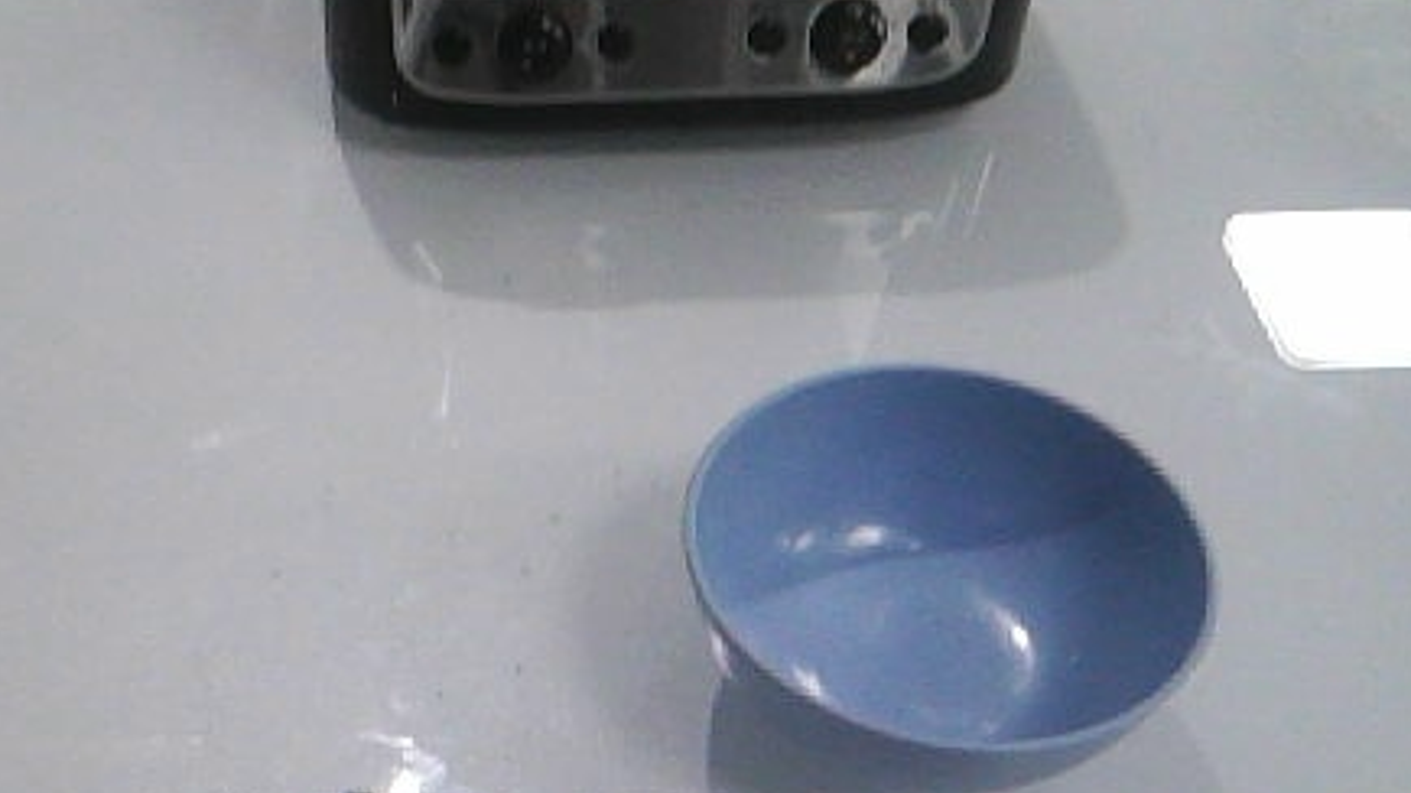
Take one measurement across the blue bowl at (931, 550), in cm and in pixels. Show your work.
Physical size ≈ 13.2 cm
Edge pixels: (689, 491), (1203, 631)
Size in the image = √((1203 − 689)² + (631 − 491)²) = 533 px
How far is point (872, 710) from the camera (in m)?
0.44
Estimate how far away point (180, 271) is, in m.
0.57
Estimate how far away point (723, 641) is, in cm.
39.9
